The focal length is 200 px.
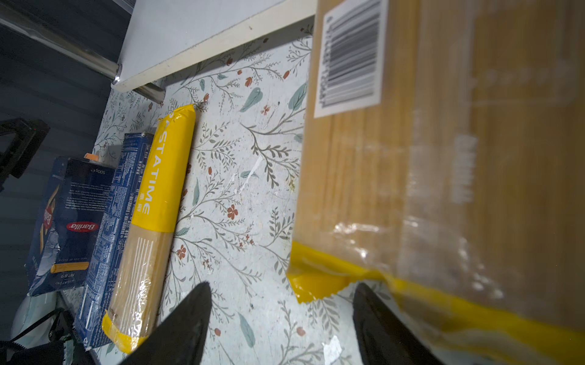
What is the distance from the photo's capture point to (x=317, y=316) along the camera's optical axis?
0.140 metres

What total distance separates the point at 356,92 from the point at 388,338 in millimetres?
79

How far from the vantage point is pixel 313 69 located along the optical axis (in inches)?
3.65

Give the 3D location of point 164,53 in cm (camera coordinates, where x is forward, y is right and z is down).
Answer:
(21.6, -12.5, -12.4)

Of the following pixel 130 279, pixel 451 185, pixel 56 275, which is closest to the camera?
pixel 451 185

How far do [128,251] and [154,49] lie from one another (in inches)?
8.98

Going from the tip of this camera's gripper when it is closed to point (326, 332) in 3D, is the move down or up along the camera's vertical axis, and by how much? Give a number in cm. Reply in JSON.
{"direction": "down", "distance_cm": 4.4}

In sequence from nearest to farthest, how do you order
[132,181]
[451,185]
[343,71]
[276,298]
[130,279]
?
[451,185] → [343,71] → [276,298] → [130,279] → [132,181]

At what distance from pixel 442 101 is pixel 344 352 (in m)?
0.139

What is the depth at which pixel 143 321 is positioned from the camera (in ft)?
0.742

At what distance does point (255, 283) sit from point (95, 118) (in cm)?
68.3

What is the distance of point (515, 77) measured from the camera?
53mm

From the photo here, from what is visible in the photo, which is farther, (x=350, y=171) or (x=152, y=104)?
(x=152, y=104)

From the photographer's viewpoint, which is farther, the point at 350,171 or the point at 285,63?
the point at 285,63

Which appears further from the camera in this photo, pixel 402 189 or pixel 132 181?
pixel 132 181

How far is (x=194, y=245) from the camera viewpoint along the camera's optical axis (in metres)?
0.227

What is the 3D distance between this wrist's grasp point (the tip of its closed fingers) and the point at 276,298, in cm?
7.4

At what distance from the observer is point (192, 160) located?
0.265m

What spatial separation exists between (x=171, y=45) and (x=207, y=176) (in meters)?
0.132

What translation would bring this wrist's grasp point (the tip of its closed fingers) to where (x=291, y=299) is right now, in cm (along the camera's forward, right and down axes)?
(5.8, 0.5, 3.3)

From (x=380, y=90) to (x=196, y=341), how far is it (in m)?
0.114

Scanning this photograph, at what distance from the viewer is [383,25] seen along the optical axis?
7.3 centimetres

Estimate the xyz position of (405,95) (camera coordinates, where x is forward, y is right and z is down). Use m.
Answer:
(0.068, 0.040, -0.026)

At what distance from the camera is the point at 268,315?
0.527ft

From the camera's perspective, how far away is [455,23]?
0.061m

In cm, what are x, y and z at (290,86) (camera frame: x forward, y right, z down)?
(19.7, 0.7, -8.3)

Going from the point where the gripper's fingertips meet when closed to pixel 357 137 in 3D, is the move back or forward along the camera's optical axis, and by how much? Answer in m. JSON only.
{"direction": "back", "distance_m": 0.020}
